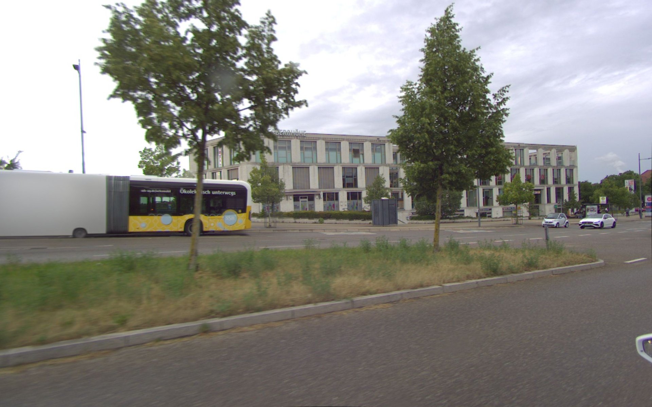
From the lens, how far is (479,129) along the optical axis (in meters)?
10.1

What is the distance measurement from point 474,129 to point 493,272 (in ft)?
15.3

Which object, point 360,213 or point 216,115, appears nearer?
point 216,115

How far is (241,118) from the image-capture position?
6434 millimetres

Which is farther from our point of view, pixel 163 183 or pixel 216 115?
pixel 163 183

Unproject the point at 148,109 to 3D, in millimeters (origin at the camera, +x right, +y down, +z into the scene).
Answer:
(-3024, -1562, 5611)

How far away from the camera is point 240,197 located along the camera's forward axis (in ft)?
68.7

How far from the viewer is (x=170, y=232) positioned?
21565mm

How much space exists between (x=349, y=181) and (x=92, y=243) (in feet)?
143

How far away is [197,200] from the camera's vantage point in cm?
670

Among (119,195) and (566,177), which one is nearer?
(119,195)

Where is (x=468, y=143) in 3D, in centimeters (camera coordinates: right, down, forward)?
(419, -178, 998)

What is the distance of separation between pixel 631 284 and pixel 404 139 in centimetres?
640

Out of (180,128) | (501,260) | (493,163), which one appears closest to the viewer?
(180,128)

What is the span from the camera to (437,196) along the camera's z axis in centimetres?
1026

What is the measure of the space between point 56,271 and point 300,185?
151 feet

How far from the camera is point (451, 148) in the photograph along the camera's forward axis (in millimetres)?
9983

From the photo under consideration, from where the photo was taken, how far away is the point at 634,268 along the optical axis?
8.32 meters

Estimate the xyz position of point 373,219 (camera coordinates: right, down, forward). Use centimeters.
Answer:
(478, 136, 3567)

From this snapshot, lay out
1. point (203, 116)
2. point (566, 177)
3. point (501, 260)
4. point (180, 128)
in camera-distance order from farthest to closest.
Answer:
point (566, 177), point (501, 260), point (180, 128), point (203, 116)

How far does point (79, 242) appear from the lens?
15128 mm

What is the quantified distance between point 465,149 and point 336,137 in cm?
4583

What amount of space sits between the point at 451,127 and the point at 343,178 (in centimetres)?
4573
